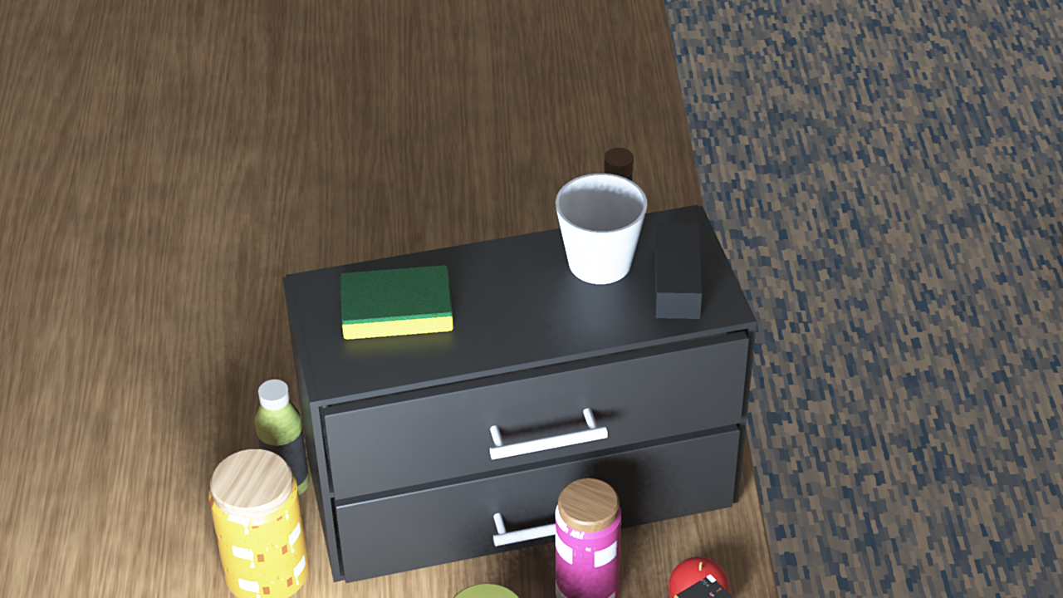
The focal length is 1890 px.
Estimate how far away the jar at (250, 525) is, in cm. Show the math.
Real size ≈ 8.4 cm
Opposite edges: (215, 531), (302, 518)
Size in pixels = √((302 − 215)² + (531 − 518)²) = 88 px
Depth = focal length × real size / size in pixels = 1890 × 8.4 / 88 = 180.4 cm
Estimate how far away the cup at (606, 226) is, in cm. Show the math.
Real size ≈ 10.6 cm
Opposite edges: (594, 174), (618, 279)
Size in pixels = √((618 − 594)² + (279 − 174)²) = 108 px
Depth = focal length × real size / size in pixels = 1890 × 10.6 / 108 = 185.5 cm
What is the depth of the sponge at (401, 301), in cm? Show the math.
Real size ≈ 10.3 cm
Opposite edges: (341, 306), (450, 297)
Size in pixels = √((450 − 341)² + (306 − 297)²) = 109 px
Depth = focal length × real size / size in pixels = 1890 × 10.3 / 109 = 178.6 cm
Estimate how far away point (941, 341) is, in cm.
340.7
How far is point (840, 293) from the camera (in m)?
3.500
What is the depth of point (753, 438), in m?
3.243
